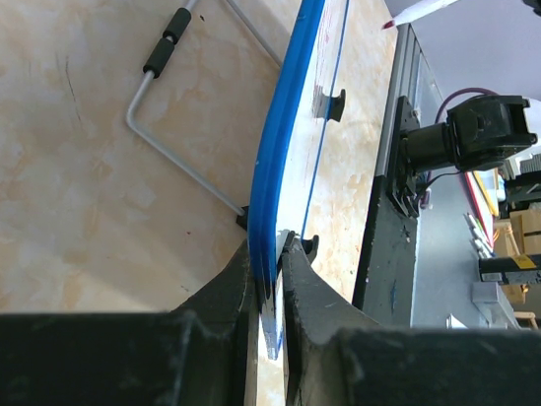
Out of the surface at column 483, row 6 and the surface at column 302, row 277, which one is the farther away? Return JSON.
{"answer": "surface at column 483, row 6"}

please estimate depth for the surface at column 24, row 57
(in centimetres) Return JSON.
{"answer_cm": 17.4}

Depth to the surface at column 41, row 282, please. (in centimetres) Return JSON.
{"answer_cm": 16.7}

what is distance of the surface at column 374, row 273 to the camera
(in centimetres) Return JSON.
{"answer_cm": 43.0}

Depth to the surface at column 444, row 302, please. (in centimetres) Return JSON.
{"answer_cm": 61.4}

What's the distance to the surface at column 61, row 94 from the camera position (centimetres)? Return JSON.
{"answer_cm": 18.6}

